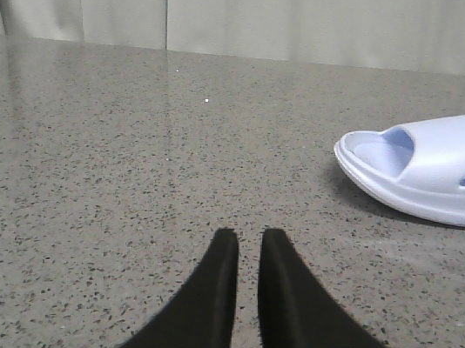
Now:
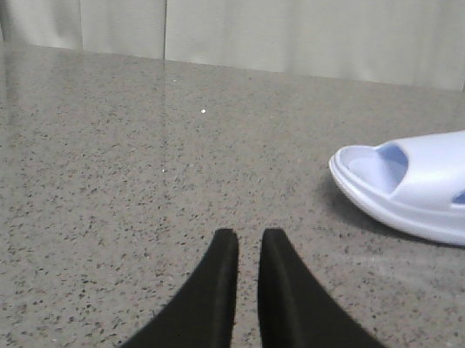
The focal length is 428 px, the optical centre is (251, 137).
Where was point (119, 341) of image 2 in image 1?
[128, 327]
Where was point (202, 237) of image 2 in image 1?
[208, 223]
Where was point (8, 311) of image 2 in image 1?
[16, 299]
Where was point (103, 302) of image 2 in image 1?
[110, 289]
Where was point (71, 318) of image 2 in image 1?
[79, 306]
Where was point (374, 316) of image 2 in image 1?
[382, 297]
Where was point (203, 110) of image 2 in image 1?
[206, 100]
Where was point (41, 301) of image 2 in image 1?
[49, 289]
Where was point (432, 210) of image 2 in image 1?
[439, 193]
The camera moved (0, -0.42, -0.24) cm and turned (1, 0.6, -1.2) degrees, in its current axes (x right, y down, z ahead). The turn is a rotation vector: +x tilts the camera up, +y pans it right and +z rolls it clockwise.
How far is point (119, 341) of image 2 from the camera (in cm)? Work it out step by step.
In image 1: (128, 327)
Lens distortion: small
With the camera's turn undone = (128, 327) rotated by (-1, -0.6, 1.2) degrees = (118, 334)
Disparity in y = 334 - 341 = -7 px, too small to triangulate
Estimated depth ≈ 18.9 cm
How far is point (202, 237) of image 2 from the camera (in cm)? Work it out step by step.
In image 1: (208, 223)
Lens distortion: small
With the camera's turn undone = (208, 223) rotated by (-1, -0.6, 1.2) degrees = (201, 230)
Disparity in y = 230 - 237 = -7 px, too small to triangulate
Estimated depth ≈ 25.9 cm
